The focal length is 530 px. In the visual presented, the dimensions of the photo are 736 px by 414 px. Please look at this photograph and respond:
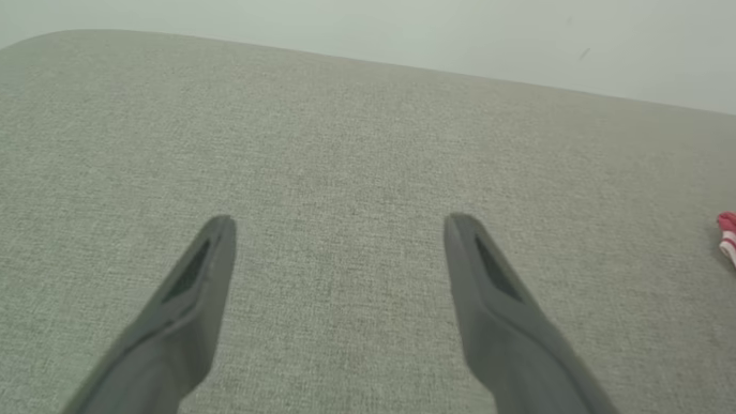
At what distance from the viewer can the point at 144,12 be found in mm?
644

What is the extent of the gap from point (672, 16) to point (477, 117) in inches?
16.46

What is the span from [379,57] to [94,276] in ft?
1.726

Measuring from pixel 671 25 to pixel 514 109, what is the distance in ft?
1.230

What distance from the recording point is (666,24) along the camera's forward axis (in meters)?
0.655

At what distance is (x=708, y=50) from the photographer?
670 mm

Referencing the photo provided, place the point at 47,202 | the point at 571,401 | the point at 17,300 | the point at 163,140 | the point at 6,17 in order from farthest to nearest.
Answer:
the point at 6,17 → the point at 163,140 → the point at 47,202 → the point at 17,300 → the point at 571,401

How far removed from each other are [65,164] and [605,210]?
309mm

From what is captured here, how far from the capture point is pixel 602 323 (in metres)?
0.241

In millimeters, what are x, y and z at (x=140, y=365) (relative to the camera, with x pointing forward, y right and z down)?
(71, -32, 22)

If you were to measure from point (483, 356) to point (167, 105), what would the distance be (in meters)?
0.318

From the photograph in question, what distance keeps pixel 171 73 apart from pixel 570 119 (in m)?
0.316

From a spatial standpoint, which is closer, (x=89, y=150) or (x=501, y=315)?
(x=501, y=315)

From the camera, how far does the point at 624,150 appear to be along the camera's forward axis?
38.3 centimetres

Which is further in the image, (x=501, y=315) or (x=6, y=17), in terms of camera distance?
(x=6, y=17)

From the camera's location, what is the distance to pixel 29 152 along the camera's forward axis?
286 mm

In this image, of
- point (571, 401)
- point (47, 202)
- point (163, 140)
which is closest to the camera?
point (571, 401)

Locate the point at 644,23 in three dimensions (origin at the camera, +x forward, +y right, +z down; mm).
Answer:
(655, 336, -225)

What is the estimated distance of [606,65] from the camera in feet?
2.241

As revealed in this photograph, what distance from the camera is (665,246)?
0.290m

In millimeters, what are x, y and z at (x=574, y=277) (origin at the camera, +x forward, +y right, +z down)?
(260, 100, 35)

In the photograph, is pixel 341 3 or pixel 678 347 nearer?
pixel 678 347

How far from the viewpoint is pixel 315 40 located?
0.666 metres
